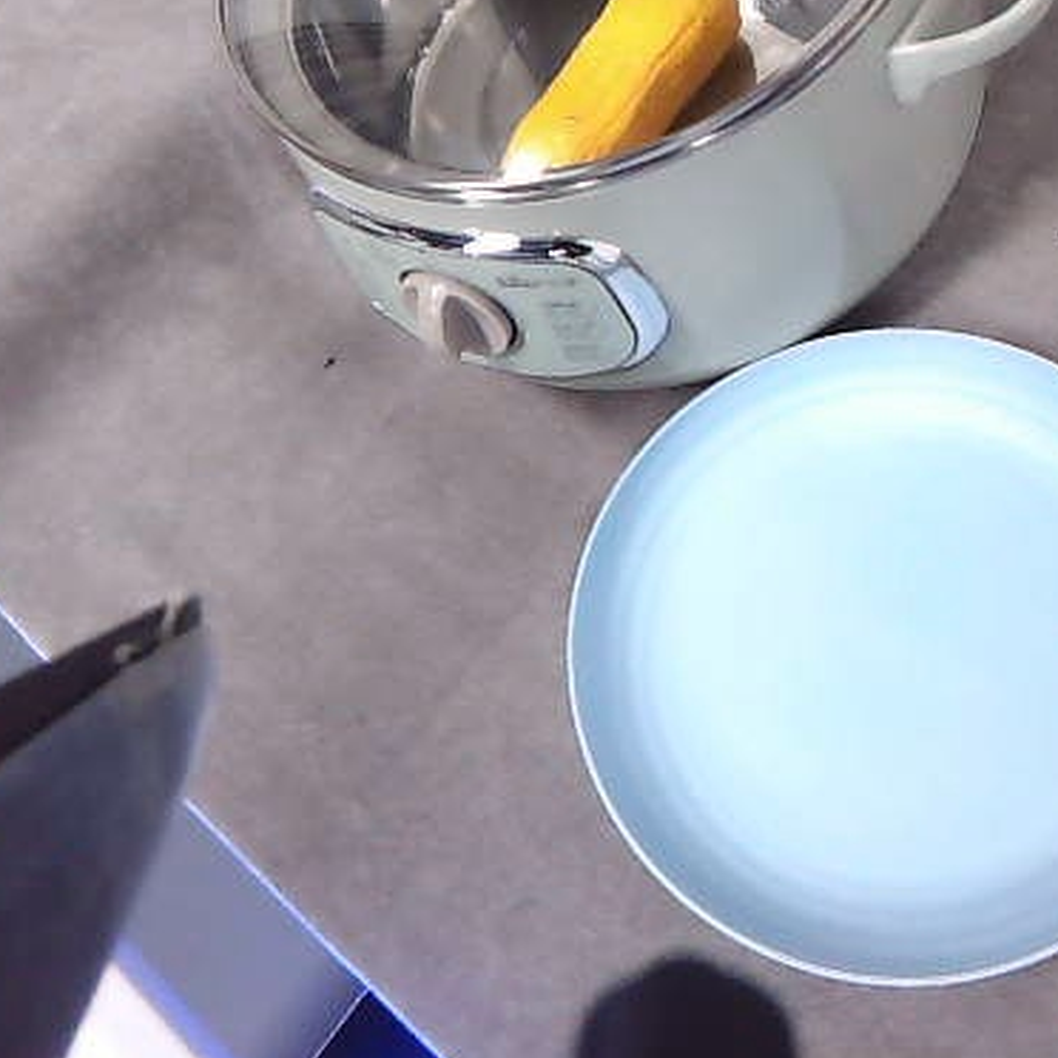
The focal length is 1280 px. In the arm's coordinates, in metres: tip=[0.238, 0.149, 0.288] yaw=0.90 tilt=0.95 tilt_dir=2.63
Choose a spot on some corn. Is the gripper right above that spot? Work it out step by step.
Corn: at (624, 58)
Spot straight below the gripper: (868, 986)
Offset right in the image ≈ -0.053 m
Offset up in the image ≈ 0.278 m
Image right, in the arm's axes = (cos(yaw), sin(yaw)) = (cos(0.90), sin(0.90)) = (0.622, 0.783)
Image up, in the arm's axes = (-sin(yaw), cos(yaw)) = (-0.783, 0.622)
Move = offset right * image right + offset up * image up = -0.053 * (0.622, 0.783) + 0.278 * (-0.783, 0.622) = (-0.251, 0.131) m
Target = tip + move = (0.238, 0.149) + (-0.251, 0.131) = (-0.013, 0.280) m
Distance to move = sqrt((-0.251)^2 + 0.131^2) = 0.283 m
Lined up (within 0.02 m)? 0.283 >= 0.02, so no
